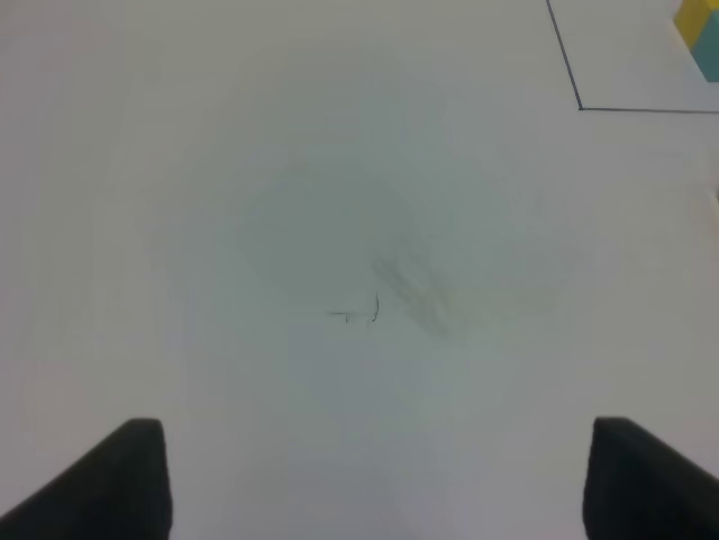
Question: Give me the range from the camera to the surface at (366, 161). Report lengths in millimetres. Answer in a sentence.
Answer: From the lens, the surface at (366, 161) is about 465 mm away.

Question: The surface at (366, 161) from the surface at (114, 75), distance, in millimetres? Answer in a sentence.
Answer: The distance of the surface at (366, 161) from the surface at (114, 75) is about 197 mm.

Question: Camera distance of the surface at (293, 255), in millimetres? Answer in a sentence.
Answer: The surface at (293, 255) sits 419 mm from the camera.

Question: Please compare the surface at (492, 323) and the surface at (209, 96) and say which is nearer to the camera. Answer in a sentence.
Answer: Between the surface at (492, 323) and the surface at (209, 96), the one that comes first in depth is the surface at (492, 323).

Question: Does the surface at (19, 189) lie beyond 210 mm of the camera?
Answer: Yes

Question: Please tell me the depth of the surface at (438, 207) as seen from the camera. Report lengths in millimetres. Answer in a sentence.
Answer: From the lens, the surface at (438, 207) is about 446 mm away.

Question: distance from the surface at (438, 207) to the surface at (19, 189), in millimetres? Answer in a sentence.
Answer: Taking depth into account, the surface at (438, 207) and the surface at (19, 189) are 268 mm apart.

